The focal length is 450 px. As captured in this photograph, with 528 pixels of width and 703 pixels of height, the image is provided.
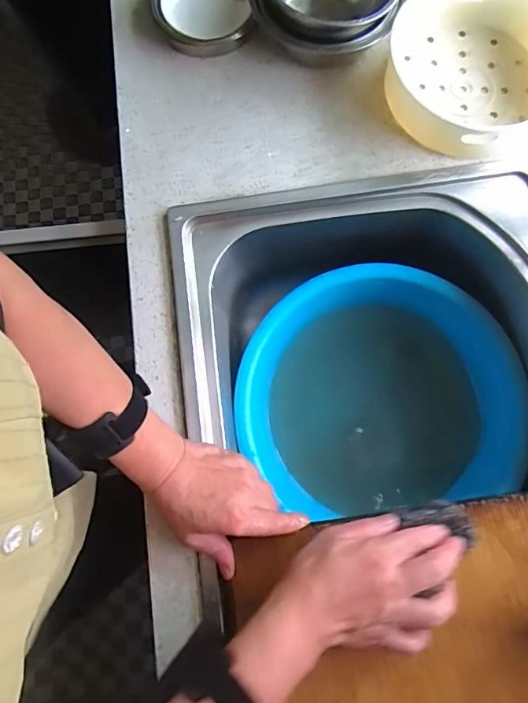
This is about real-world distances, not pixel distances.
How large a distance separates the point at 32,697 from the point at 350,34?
79.7 centimetres

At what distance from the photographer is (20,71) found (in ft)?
4.044

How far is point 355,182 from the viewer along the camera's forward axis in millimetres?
481

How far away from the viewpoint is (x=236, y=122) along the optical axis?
50.2 centimetres

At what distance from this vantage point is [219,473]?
1.381 ft

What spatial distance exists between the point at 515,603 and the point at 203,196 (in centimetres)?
49.7

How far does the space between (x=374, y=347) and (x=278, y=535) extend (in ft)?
0.921

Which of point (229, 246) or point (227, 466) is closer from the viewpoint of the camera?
point (227, 466)

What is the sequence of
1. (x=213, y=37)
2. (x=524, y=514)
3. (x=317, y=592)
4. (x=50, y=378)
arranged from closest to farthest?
(x=50, y=378)
(x=317, y=592)
(x=524, y=514)
(x=213, y=37)

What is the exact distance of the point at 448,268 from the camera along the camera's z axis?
0.527 m

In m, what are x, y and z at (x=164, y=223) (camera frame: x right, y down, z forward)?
(-0.109, -0.145, 0.493)

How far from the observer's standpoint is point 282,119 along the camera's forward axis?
49.7cm

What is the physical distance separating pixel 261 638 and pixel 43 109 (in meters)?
1.481

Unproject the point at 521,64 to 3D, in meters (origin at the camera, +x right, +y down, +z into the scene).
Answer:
(0.307, -0.343, 0.487)

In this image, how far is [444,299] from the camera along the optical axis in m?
0.544

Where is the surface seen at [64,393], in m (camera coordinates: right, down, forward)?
(-0.143, 0.027, 0.337)

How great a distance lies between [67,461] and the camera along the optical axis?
0.381 meters

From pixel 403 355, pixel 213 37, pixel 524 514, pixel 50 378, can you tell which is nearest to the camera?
pixel 50 378

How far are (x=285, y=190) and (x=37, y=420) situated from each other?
34.7 centimetres

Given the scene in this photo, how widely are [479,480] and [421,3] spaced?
55.1 cm

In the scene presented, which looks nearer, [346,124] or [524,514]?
[524,514]

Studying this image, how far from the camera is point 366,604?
0.367 metres
